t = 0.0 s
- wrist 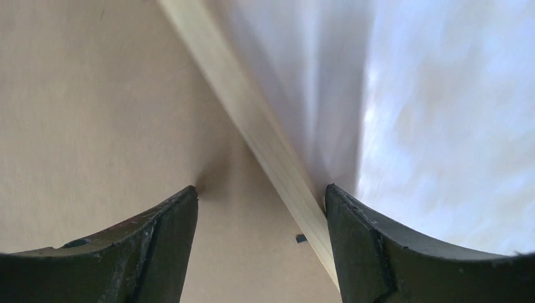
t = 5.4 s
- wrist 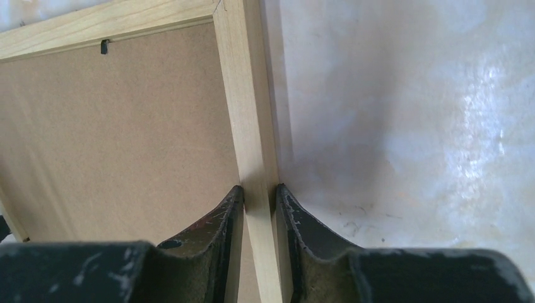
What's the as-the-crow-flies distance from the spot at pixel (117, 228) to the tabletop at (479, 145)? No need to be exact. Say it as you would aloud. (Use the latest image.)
Ten inches.

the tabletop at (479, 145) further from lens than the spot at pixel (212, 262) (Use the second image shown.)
Yes.

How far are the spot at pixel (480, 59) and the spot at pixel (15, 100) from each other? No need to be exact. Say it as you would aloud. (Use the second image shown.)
Twelve inches.

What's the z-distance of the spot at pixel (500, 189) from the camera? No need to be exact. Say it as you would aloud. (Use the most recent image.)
Four inches.

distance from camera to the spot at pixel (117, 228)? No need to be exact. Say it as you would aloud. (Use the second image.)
Nine inches.

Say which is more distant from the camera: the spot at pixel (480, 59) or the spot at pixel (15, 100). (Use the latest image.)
The spot at pixel (15, 100).

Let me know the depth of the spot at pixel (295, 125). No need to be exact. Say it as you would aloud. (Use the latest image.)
Five inches.

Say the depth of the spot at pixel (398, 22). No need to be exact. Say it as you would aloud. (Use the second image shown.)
Four inches.

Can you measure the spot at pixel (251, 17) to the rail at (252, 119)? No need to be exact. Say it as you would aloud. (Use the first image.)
Two inches.

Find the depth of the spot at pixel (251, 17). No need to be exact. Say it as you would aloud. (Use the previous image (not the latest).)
Five inches.

